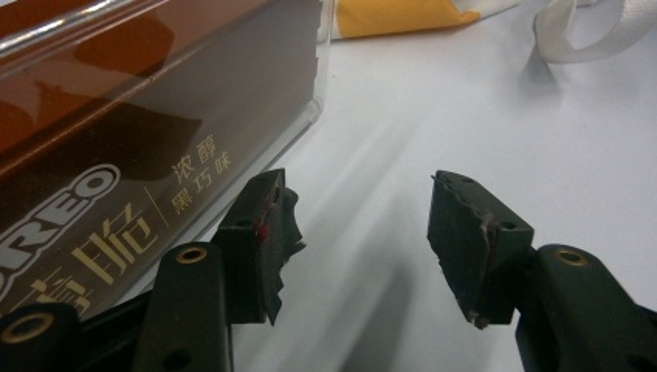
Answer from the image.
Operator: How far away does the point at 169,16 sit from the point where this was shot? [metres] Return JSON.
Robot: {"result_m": 0.070}
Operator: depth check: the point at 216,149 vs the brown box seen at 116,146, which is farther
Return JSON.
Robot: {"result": "point at 216,149"}
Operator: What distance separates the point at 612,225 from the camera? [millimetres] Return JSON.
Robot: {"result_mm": 137}
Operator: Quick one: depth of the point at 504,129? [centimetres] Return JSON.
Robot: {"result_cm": 16.4}
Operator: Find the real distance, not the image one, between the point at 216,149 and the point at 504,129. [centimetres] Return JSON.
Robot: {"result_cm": 13.6}
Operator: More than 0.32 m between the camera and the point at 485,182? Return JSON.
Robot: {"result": false}
